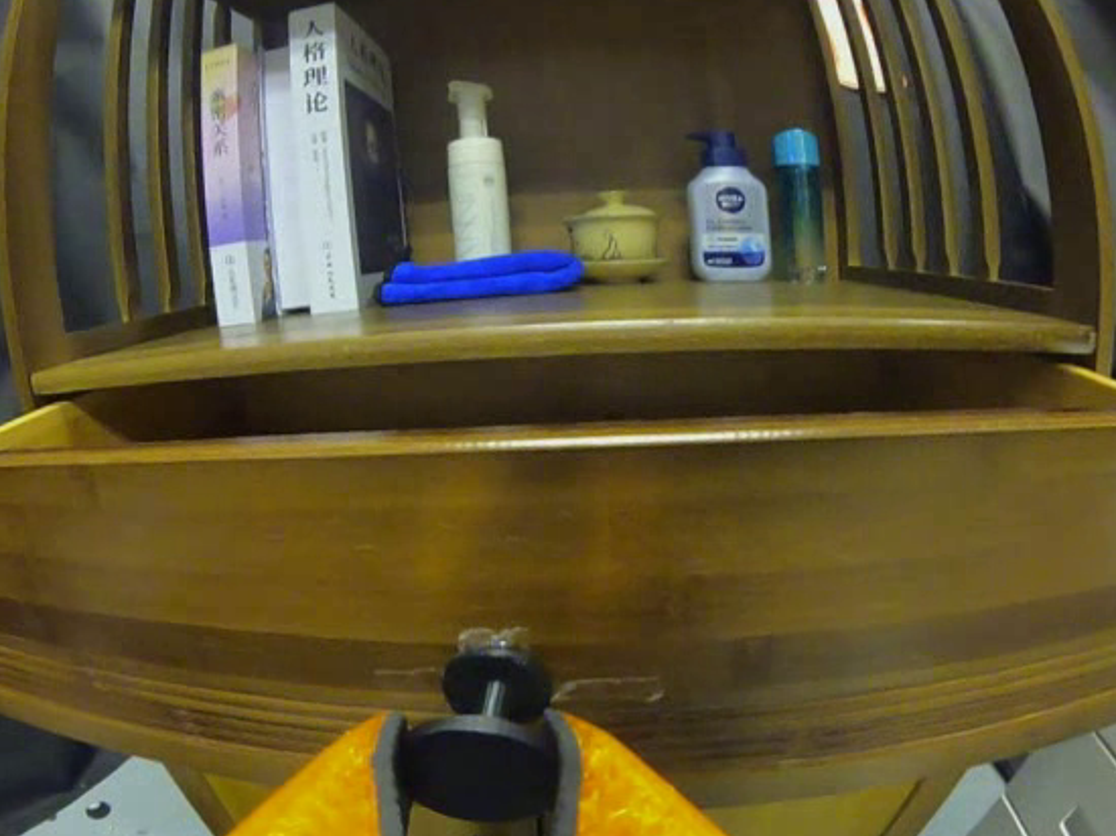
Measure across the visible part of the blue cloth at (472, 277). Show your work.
Actual size ~ 13.3 cm
Opposite edges: (383, 285), (583, 268)
Apparent size = sqrt((583 - 383)**2 + (285 - 268)**2) = 201 px
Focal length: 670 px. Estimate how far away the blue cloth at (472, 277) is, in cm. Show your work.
Distance from the camera = focal length * actual size / apparent size = 670 * 13.3 / 201 = 44.3 cm
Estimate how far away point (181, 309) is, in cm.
43.4
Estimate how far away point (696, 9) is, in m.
0.447
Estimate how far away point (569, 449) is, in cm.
13.5
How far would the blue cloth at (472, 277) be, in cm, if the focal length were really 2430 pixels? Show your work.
Distance from the camera = focal length * actual size / apparent size = 2430 * 13.3 / 201 = 160.8 cm
